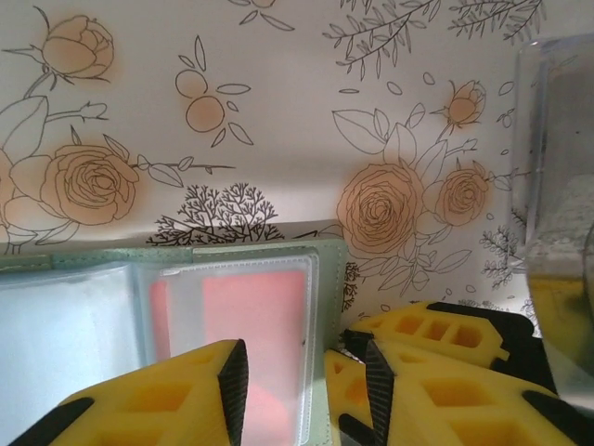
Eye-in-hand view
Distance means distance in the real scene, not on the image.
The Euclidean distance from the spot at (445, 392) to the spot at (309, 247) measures 0.080 meters.
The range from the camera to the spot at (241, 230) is 0.134 meters.
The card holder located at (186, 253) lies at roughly 0.127 meters from the camera.
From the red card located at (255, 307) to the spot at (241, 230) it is 0.029 meters.
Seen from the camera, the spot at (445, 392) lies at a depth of 0.070 meters.
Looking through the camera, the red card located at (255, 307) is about 0.135 meters away.
